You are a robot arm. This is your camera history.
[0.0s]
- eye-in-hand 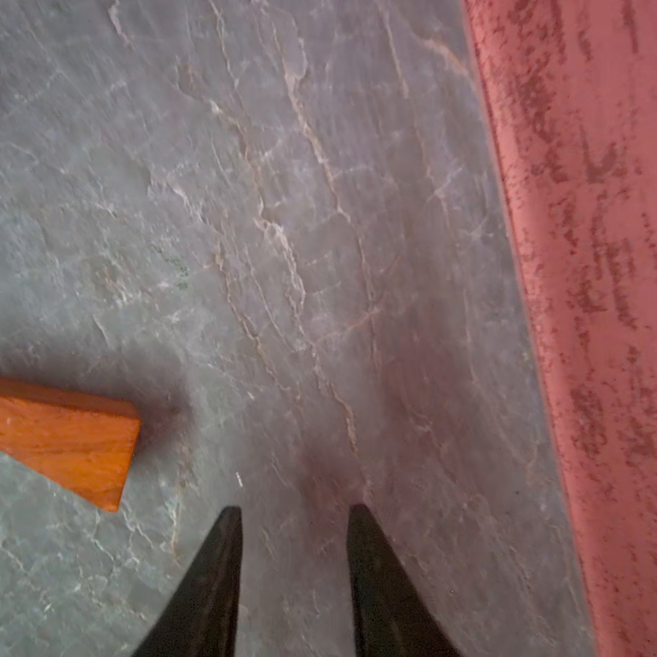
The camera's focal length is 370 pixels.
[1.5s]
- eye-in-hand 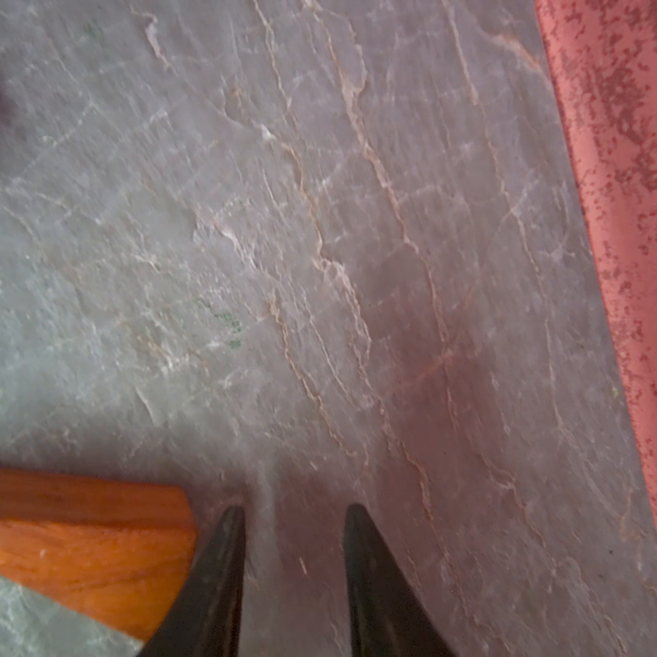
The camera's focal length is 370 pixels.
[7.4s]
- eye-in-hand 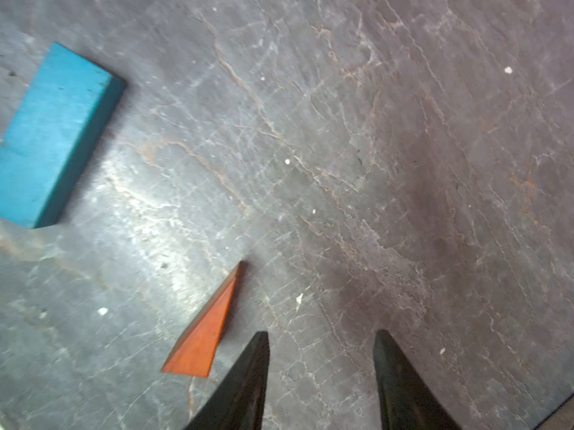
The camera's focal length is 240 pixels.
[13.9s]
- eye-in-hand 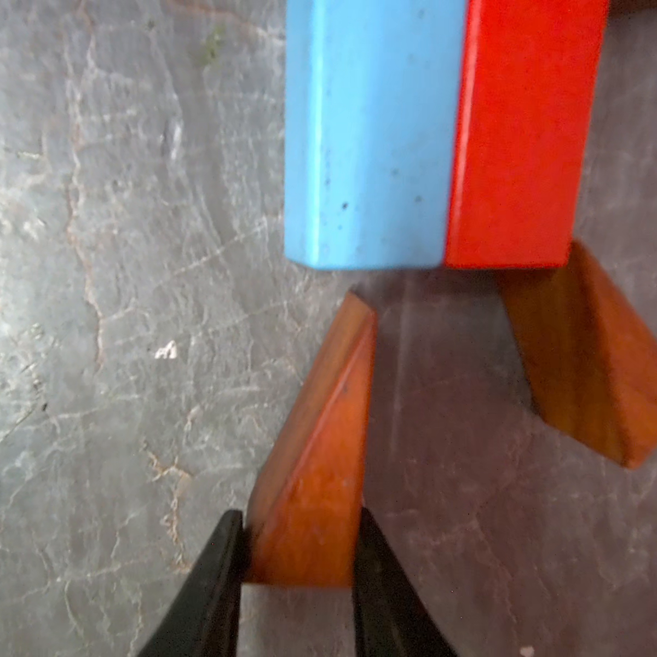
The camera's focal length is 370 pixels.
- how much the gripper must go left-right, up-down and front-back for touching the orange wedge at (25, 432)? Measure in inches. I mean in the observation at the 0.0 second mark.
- left by 2.7 inches, up by 0.8 inches and forward by 0.4 inches
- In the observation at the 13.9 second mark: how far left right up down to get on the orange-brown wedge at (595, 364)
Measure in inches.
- right by 3.0 inches and up by 1.5 inches
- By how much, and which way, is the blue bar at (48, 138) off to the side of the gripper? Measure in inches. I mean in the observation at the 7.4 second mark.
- left by 5.7 inches
